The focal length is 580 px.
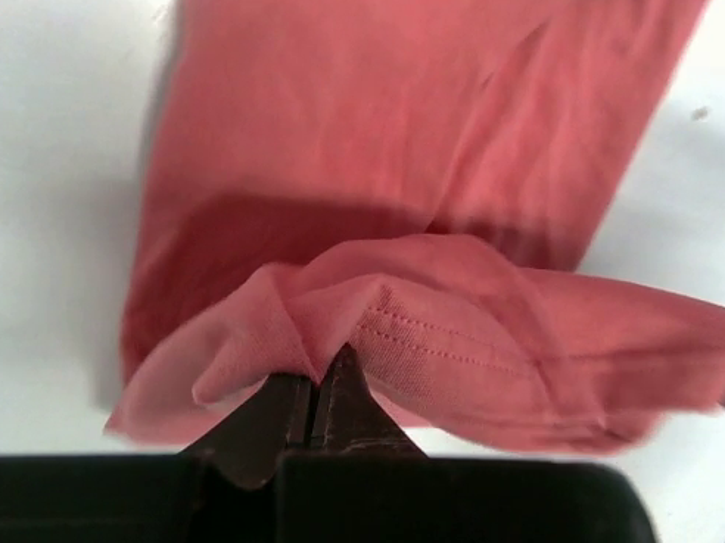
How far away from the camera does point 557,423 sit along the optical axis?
0.182 metres

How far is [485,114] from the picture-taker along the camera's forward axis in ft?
0.839

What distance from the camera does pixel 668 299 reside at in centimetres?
20.1

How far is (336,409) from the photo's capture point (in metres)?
0.097

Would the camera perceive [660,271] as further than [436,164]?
Yes

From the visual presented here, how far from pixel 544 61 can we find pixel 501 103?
0.025 metres

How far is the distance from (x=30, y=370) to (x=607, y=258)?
300mm

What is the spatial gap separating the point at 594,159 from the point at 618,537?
285 millimetres

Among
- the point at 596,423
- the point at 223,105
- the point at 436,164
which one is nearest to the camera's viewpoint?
the point at 596,423

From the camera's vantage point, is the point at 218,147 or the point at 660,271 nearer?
the point at 218,147

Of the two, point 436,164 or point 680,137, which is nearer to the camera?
point 436,164

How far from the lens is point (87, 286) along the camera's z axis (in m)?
0.228

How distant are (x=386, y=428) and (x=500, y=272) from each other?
122 mm

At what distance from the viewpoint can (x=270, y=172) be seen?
0.228m

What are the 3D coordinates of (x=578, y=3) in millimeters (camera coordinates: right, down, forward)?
(90, -112, 247)

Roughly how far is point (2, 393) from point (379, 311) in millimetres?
179

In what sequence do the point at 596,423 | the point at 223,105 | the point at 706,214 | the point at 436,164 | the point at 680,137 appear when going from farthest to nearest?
the point at 706,214, the point at 680,137, the point at 436,164, the point at 223,105, the point at 596,423

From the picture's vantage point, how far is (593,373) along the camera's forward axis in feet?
0.627

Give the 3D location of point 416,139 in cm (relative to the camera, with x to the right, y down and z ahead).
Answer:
(2.3, -5.6, 24.6)

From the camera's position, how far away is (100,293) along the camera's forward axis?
23.1 centimetres

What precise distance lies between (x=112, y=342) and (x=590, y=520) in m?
0.243

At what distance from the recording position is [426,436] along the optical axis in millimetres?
340

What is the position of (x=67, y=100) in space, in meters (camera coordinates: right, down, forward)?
(-0.101, -0.058, 0.196)
